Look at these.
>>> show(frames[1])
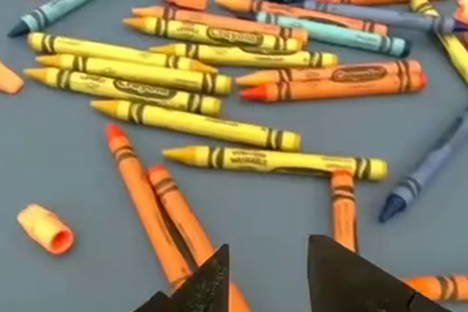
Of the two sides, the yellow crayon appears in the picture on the left.
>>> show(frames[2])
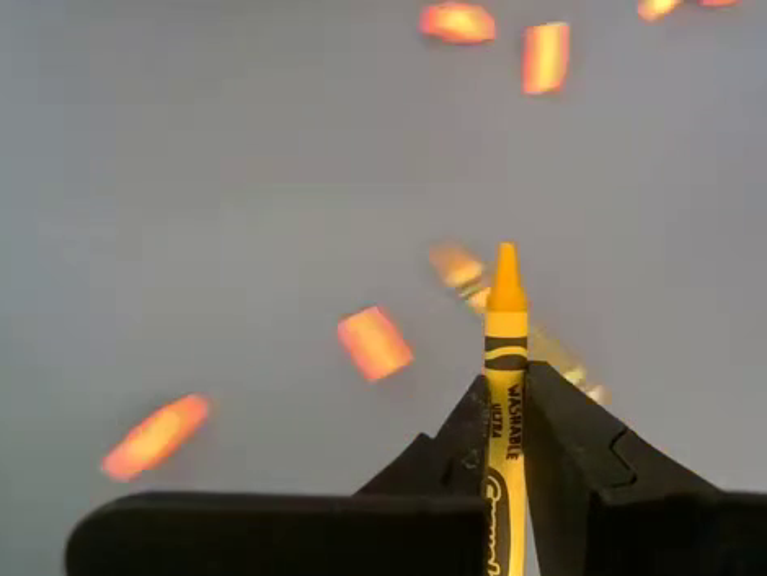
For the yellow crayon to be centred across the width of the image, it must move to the left.
